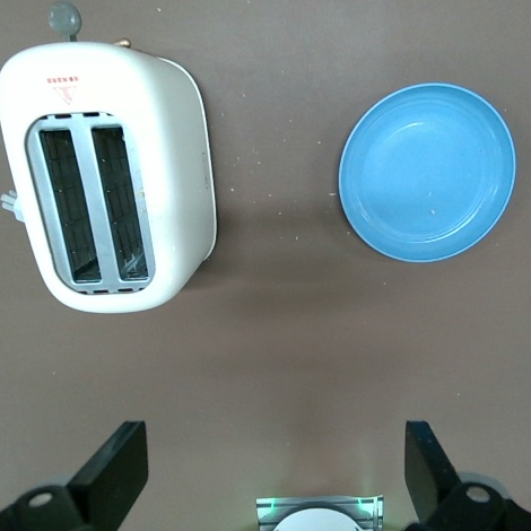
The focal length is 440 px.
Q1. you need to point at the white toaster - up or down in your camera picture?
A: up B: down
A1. A

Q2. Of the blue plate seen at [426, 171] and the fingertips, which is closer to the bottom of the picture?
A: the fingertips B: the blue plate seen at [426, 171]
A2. A

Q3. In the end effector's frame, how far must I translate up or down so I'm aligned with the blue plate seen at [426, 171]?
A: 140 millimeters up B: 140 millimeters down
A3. A

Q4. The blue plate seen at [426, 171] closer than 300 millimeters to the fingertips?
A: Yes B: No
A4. B

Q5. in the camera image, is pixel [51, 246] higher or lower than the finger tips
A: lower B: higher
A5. B

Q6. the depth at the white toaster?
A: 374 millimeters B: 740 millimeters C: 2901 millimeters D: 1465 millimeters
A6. A

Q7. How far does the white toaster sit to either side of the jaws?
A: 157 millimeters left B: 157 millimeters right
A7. A

